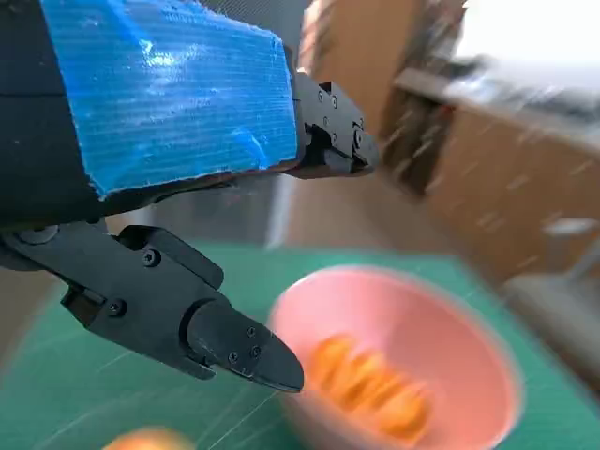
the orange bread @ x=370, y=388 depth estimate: 28.2 centimeters
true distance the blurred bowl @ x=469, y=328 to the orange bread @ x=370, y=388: 11.6 centimeters
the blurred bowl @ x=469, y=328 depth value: 33.2 centimeters
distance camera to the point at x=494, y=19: 243.6 centimeters
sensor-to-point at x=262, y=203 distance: 145.4 centimeters
